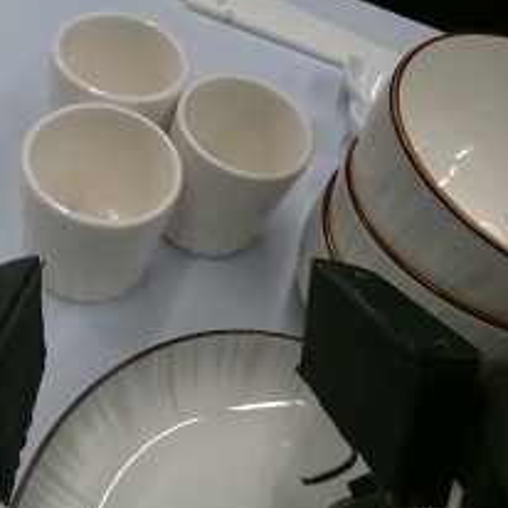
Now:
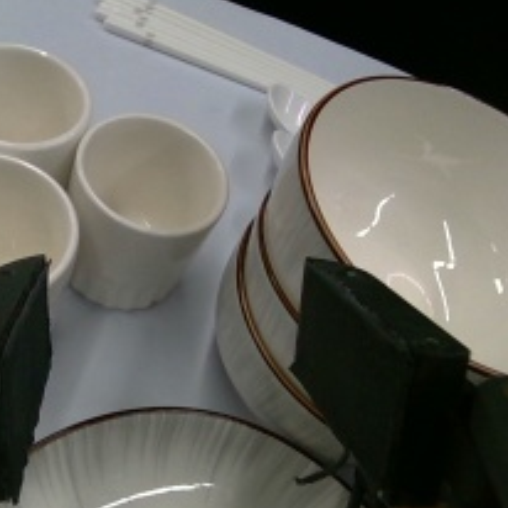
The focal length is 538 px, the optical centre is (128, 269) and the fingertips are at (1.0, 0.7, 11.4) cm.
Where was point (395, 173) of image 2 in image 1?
[475, 126]
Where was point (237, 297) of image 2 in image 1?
[323, 234]
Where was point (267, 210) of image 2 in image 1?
[353, 158]
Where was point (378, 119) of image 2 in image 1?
[462, 72]
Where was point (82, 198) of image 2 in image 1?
[183, 145]
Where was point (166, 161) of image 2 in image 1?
[255, 118]
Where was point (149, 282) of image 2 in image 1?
[237, 225]
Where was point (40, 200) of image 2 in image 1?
[147, 146]
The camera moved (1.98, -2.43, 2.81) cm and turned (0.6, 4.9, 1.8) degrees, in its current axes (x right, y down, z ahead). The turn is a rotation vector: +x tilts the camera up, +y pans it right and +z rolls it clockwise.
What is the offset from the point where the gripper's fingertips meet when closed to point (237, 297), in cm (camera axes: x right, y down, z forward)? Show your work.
Same point in image 1: (323, 234)
Lens distortion: small
With the camera's turn undone = (323, 234) rotated by (-0.6, -4.9, -1.8) degrees = (271, 235)
Disparity in y = 235 - 297 = -62 px
Pixels from centre = 235 - 269 = -34 px
Depth = (focal length · move down - pixels from centre · move ahead) / disparity = (538 · (-2.43) - (-34) · 2.81) / (-62) = (-1307.34 - (-95.54)) / (-62) = -1211.8 / (-62) = 19.5 cm
Right of the camera = (x - centre x) · depth / focal length = (237 - 128) · 19.5 / 538 = 4.0 cm
Down from the camera = (y - centre y) · depth / focal length = (297 - 269) · 19.5 / 538 = 1.0 cm
From the fingertips = (right, down, depth) - fingertips = (4.0, 1.0, 19.5) - (1.0, 0.7, 11.4) = (3.0, 0.3, 8.1) cm
Would closing now pinch that exact spot? no
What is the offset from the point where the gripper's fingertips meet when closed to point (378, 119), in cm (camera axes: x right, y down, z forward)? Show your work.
Same point in image 1: (462, 72)
Lens distortion: small
With the camera's turn undone = (462, 72) rotated by (-0.6, -4.9, -1.8) degrees = (394, 78)
Disparity in y = 78 - 119 = -41 px
Pixels from centre = 78 - 269 = -191 px
Depth = (focal length · move down - pixels from centre · move ahead) / disparity = (538 · (-2.43) - (-191) · 2.81) / (-41) = (-1307.34 - (-536.71)) / (-41) = -770.63 / (-41) = 18.8 cm
Right of the camera = (x - centre x) · depth / focal length = (378 - 128) · 18.8 / 538 = 8.7 cm
Down from the camera = (y - centre y) · depth / focal length = (119 - 269) · 18.8 / 538 = -5.2 cm
From the fingertips = (right, down, depth) - fingertips = (8.7, -5.2, 18.8) - (1.0, 0.7, 11.4) = (7.7, -5.9, 7.4) cm
Would closing now pinch that exact spot? no
